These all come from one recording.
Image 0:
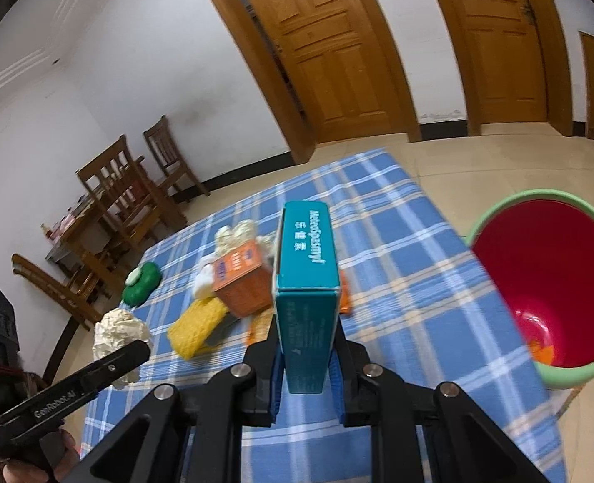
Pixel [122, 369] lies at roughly 134 mm from the camera.
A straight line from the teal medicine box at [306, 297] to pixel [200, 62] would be 2125 mm long.
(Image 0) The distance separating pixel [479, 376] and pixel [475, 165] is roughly 1423 mm.
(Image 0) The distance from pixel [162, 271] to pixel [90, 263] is 1167 mm.
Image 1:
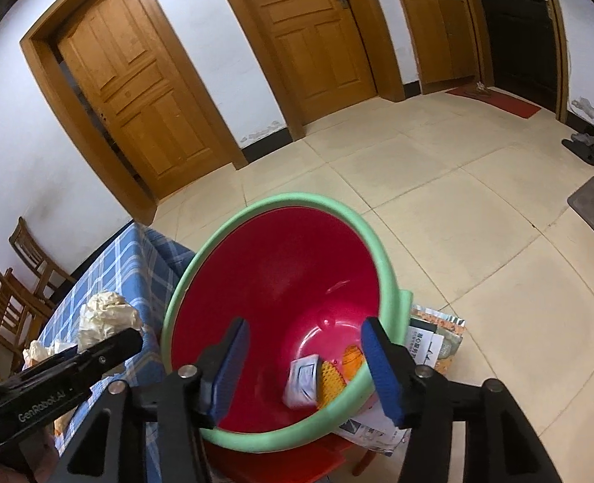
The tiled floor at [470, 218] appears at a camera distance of 780 mm.
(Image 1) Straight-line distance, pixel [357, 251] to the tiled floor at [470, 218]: 784 mm.
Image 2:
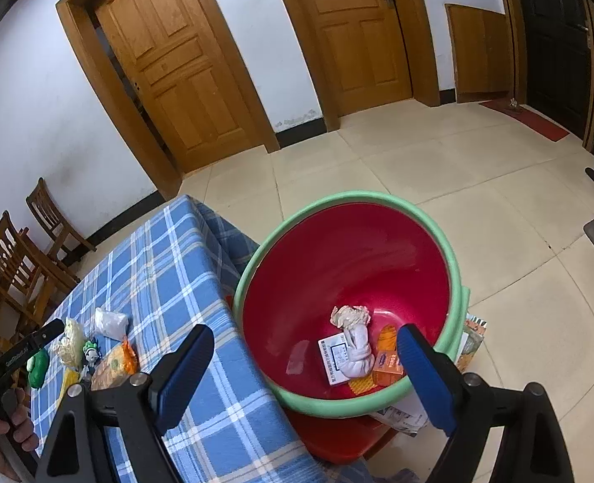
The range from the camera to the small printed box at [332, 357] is 394 mm.
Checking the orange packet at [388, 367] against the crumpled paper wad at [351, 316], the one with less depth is the orange packet.
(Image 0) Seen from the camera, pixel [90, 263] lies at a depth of 1117 mm.
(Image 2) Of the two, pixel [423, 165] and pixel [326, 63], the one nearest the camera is pixel [423, 165].
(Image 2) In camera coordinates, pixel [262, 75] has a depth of 1362 mm.
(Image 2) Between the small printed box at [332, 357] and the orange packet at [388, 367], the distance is 99 mm.
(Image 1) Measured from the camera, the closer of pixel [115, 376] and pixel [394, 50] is pixel [115, 376].
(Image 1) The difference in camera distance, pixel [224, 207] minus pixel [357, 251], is 1197 mm.
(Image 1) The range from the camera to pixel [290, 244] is 316 mm.
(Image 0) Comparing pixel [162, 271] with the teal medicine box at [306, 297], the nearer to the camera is the teal medicine box at [306, 297].
